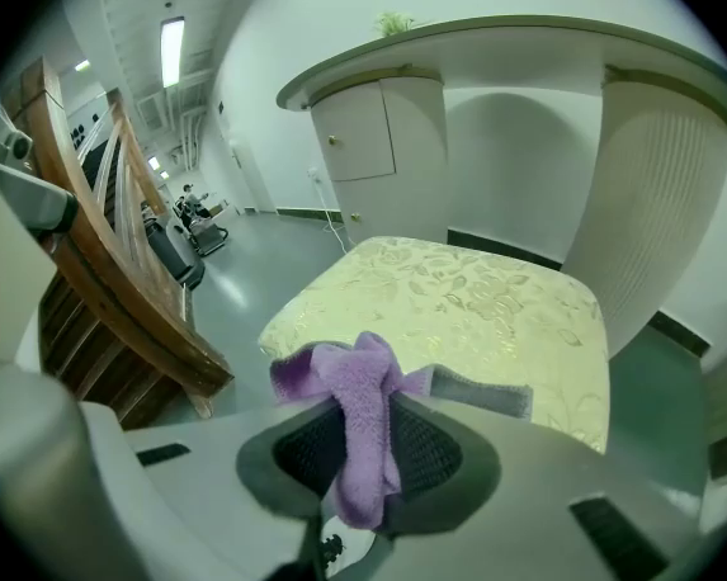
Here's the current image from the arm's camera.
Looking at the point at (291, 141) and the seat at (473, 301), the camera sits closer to the seat at (473, 301).
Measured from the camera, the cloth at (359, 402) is 3.3 inches away.
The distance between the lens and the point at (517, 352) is 4.6 inches.
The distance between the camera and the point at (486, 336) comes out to 5.3 inches.
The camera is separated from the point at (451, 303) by 6.6 inches.
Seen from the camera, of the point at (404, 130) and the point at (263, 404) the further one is the point at (263, 404).
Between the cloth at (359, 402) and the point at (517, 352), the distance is 4.9 inches.
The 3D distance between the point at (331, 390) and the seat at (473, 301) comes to 5.7 inches.
